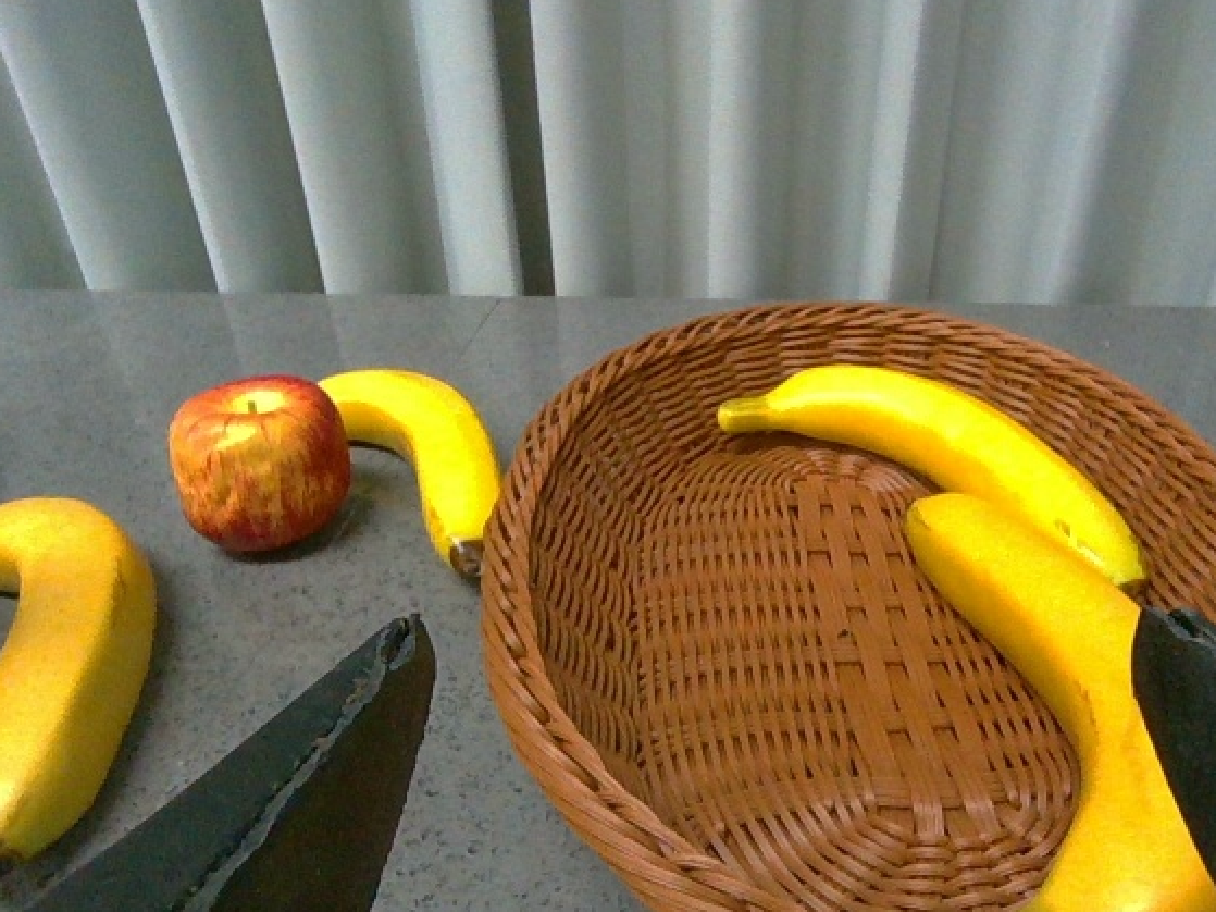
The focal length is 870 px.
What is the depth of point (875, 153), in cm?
60.1
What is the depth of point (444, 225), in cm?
64.2
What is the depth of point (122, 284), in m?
0.659
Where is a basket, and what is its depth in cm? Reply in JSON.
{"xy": [740, 691], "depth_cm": 28.4}
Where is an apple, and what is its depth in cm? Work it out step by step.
Location: (257, 445)
Edges: (240, 379), (282, 546)
Size in the image = √((282 − 240)² + (546 − 379)²) = 172 px
Actual size ≈ 7.1 cm
Depth = focal length × actual size ÷ size in the image = 870 × 7.1 ÷ 172 = 35.9 cm
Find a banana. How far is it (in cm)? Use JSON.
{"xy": [68, 673], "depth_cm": 26.2}
